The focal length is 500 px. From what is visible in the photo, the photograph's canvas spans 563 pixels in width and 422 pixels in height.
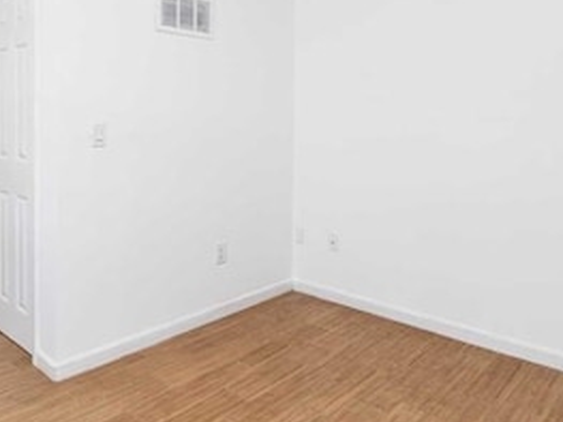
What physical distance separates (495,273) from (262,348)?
138cm

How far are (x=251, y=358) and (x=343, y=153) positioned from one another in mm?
1479

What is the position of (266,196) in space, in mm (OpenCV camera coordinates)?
(-123, -148, 3617)

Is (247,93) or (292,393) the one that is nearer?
(292,393)

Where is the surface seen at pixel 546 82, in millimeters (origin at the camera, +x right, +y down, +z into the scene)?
(1391, -704, 2625)

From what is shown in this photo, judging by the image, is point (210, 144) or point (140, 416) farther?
point (210, 144)

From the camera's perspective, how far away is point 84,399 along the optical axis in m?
2.46

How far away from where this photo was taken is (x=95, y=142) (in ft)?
8.36

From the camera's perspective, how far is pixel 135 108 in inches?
106

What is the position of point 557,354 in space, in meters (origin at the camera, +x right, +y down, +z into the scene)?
(1.41, 0.69, 2.85)

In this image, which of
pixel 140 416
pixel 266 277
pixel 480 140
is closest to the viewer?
pixel 140 416

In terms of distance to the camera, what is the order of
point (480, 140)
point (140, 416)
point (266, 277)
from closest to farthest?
1. point (140, 416)
2. point (480, 140)
3. point (266, 277)

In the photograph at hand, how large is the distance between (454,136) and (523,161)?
391mm

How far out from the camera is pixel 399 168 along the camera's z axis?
10.7 ft

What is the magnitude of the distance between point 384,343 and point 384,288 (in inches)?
17.4

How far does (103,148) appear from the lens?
2.60 m

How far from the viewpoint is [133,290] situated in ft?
9.44

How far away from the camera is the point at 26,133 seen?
261cm

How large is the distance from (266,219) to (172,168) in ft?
3.04

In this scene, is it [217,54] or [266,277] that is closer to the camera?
[217,54]

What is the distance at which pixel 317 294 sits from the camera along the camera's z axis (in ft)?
12.5

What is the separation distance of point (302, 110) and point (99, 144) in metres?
1.64

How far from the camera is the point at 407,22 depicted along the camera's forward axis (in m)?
3.04
